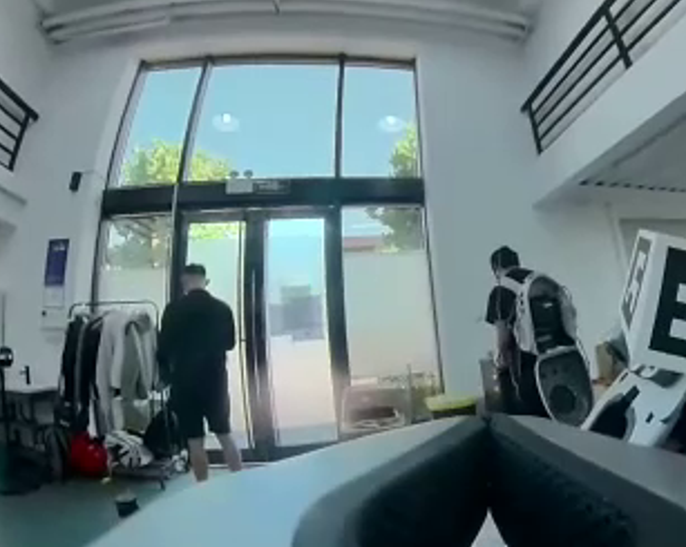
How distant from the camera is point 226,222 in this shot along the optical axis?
4.427 metres

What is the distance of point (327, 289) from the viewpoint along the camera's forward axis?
4145mm

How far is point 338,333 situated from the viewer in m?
4.026

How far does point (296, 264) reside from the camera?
13.951ft

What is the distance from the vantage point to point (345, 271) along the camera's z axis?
416.0cm

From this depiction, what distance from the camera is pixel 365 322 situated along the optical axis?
4016 millimetres

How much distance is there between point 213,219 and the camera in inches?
174.86

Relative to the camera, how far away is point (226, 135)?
4653 mm
